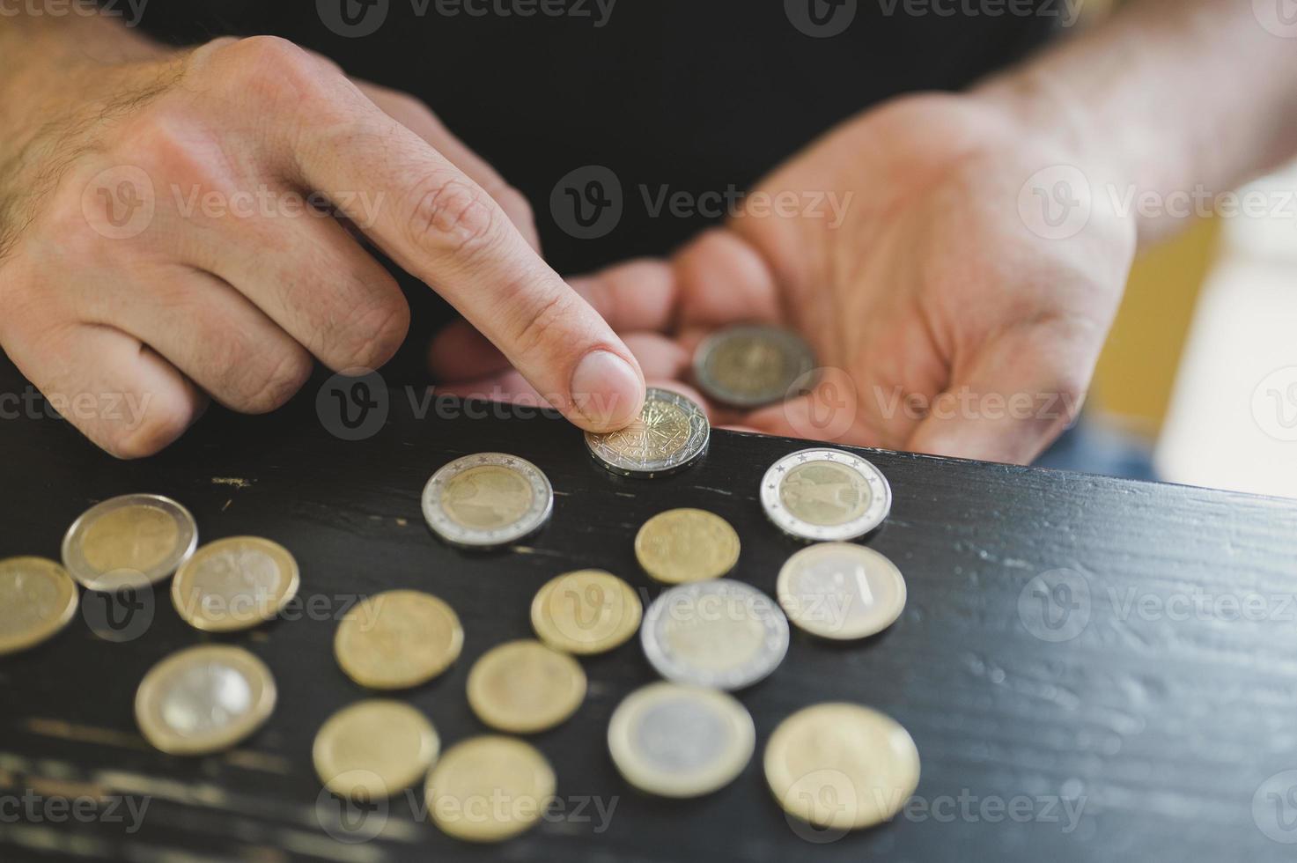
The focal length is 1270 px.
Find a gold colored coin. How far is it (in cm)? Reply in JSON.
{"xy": [841, 766], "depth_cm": 20.2}
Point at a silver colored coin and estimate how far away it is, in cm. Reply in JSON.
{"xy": [715, 635], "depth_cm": 21.9}
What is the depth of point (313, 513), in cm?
24.3
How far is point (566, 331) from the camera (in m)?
0.257
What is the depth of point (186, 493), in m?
0.248
